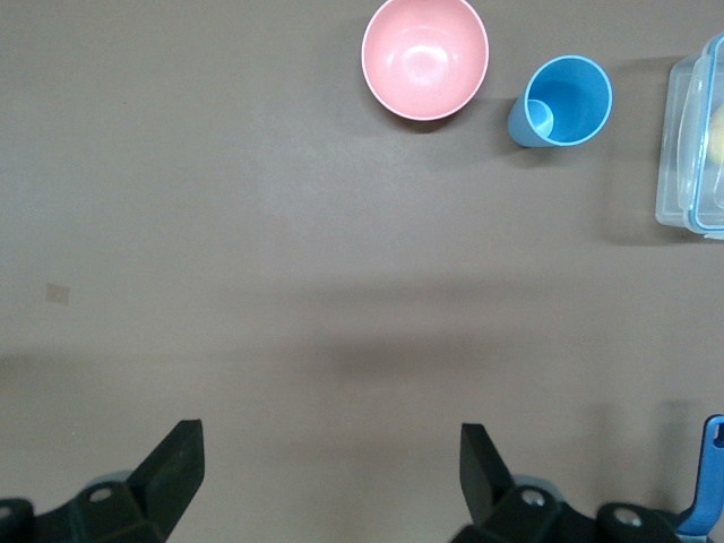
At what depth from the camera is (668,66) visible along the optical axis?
513mm

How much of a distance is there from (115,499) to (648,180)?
2.014 feet

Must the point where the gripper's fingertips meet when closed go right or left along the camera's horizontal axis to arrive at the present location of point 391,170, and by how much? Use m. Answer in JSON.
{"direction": "right", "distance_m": 0.044}

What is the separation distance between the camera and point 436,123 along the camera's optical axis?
1.735ft

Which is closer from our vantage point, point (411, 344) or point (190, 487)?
point (190, 487)

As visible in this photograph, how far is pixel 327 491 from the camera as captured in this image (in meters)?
0.598

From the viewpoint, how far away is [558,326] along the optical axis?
55.8 centimetres

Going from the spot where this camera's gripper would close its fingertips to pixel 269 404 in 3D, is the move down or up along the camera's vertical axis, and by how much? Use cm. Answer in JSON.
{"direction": "down", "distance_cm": 11.5}

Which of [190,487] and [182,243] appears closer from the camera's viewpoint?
[190,487]

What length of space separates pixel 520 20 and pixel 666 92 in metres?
0.195

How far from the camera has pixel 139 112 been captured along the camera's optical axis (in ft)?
1.758

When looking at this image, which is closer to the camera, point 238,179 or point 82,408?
point 238,179

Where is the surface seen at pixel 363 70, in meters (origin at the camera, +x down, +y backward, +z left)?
(-0.222, -0.477, 0.001)

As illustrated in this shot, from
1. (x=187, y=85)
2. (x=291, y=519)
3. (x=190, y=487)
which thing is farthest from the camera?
(x=291, y=519)

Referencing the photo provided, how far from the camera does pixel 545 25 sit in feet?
1.675

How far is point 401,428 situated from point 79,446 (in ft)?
1.454

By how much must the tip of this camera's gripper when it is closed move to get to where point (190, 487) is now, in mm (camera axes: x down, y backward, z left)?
(9, 24, 45)

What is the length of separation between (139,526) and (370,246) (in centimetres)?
47.2

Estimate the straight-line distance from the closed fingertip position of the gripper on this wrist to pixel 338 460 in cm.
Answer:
47.0

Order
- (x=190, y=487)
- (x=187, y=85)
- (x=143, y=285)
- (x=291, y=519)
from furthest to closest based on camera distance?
(x=291, y=519) → (x=143, y=285) → (x=187, y=85) → (x=190, y=487)

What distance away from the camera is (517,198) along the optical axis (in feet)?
1.766

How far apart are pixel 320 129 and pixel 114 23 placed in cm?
27.8

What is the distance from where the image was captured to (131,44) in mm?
526

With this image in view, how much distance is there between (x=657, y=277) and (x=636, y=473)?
0.266 meters

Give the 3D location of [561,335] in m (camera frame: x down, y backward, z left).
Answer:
(0.080, -0.559, -0.252)

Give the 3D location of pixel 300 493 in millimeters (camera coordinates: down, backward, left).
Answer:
(304, -599, 89)

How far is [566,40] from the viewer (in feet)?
1.680
